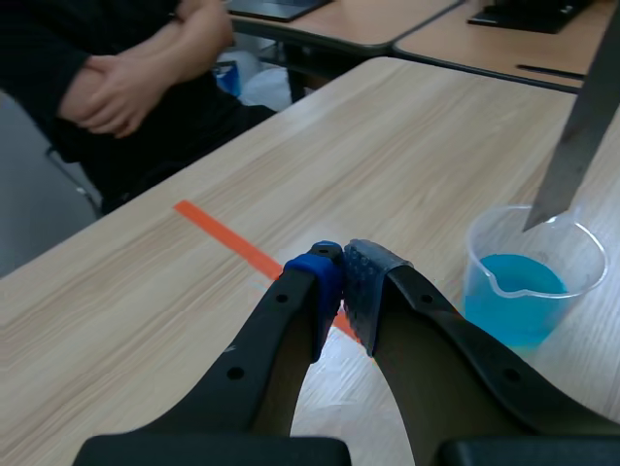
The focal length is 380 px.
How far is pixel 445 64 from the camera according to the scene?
73.7 centimetres

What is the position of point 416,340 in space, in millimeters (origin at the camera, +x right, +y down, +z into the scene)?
(17, 17, 61)

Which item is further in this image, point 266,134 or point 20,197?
point 20,197

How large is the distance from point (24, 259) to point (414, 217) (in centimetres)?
88.5

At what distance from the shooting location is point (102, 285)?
1.371 ft

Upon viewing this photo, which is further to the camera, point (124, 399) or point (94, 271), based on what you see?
point (94, 271)

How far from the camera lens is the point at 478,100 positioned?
2.017 ft

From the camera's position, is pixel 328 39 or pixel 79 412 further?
pixel 328 39

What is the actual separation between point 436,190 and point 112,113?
0.609 m

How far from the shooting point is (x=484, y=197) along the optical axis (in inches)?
17.70

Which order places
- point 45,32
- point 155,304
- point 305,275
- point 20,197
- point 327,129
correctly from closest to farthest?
point 305,275 → point 155,304 → point 327,129 → point 45,32 → point 20,197

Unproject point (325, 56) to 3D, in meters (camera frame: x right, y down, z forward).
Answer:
(0.049, -0.571, 1.246)

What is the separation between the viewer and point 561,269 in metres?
0.313

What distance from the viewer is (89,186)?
0.887 meters

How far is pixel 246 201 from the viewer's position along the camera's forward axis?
494 mm

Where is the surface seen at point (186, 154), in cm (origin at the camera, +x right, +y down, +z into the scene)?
(-26.5, -16.8, 82.0)

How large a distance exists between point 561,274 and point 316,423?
9.26 inches

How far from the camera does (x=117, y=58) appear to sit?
0.709 metres

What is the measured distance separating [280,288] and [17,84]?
2.692ft

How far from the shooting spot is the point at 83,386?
0.334 metres

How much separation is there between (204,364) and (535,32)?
899 mm

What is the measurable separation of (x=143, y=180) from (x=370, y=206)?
1.690 feet

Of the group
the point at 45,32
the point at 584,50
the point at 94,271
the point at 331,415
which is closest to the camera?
the point at 331,415
